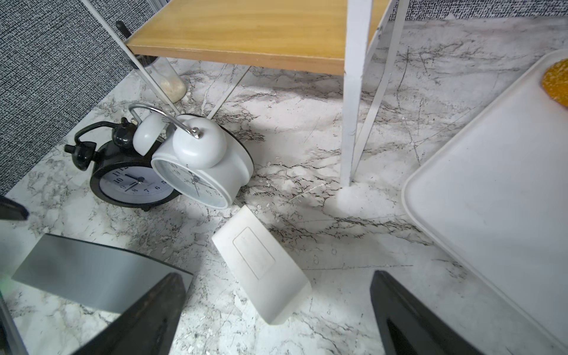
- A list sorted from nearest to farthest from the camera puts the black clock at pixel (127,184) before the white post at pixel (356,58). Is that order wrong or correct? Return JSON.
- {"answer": "wrong"}
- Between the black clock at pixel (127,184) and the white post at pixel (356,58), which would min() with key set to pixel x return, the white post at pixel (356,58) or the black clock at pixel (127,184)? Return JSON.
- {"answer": "the black clock"}
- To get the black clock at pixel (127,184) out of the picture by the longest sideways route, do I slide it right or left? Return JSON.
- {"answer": "right"}
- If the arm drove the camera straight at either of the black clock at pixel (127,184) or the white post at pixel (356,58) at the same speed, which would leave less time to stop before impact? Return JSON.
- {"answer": "the white post"}
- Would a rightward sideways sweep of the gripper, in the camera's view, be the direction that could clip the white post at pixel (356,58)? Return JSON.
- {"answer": "yes"}
